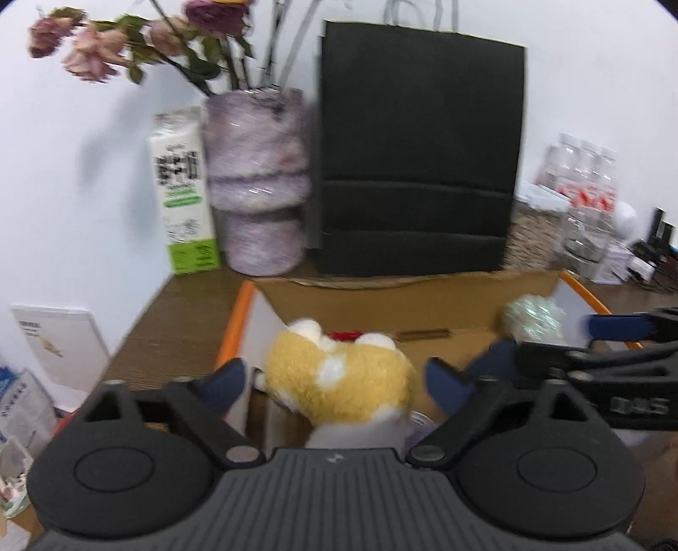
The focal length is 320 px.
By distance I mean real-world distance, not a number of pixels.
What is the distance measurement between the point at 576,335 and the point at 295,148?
0.378m

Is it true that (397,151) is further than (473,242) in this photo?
No

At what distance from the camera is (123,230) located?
0.498m

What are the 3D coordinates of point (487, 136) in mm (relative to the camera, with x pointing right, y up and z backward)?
(182, 178, -321)

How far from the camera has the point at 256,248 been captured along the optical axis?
15.85 inches

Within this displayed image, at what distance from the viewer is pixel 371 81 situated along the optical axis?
0.303 m

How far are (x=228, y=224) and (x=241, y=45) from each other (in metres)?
0.235

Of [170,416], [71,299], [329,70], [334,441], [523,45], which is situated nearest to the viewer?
[170,416]

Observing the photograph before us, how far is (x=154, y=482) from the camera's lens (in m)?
0.045

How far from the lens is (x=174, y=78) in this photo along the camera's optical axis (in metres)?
0.372

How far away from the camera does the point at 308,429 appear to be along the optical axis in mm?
214

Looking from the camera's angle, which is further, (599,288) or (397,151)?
(599,288)

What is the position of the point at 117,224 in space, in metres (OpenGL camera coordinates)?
(-0.416, 0.113, -0.491)

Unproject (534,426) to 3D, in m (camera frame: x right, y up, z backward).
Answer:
(0.050, -0.036, -0.062)

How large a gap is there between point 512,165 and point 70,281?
2.921ft

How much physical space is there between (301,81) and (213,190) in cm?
20.4

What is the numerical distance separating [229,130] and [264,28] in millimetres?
195

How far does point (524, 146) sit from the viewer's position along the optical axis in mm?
429

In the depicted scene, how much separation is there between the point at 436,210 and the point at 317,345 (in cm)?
26.1

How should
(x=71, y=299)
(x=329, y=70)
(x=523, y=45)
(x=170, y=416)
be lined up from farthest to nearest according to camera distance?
(x=71, y=299) > (x=523, y=45) > (x=329, y=70) > (x=170, y=416)

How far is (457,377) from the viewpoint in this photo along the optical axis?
0.118m

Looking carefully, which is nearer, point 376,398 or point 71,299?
point 376,398

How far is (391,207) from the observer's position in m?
0.376
